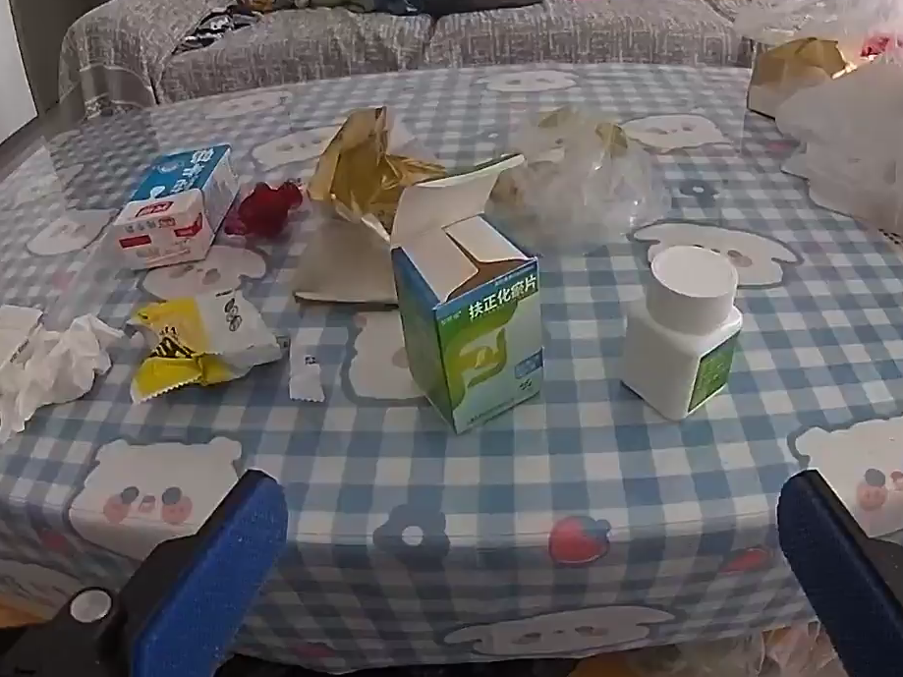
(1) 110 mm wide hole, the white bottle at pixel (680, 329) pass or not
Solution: yes
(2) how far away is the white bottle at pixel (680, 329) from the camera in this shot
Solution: 241 mm
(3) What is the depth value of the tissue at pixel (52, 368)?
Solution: 253 mm
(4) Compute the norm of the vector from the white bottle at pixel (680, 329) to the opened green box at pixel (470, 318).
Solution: 84 mm
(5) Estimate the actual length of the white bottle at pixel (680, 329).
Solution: 77 mm
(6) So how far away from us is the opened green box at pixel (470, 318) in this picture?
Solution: 227 mm
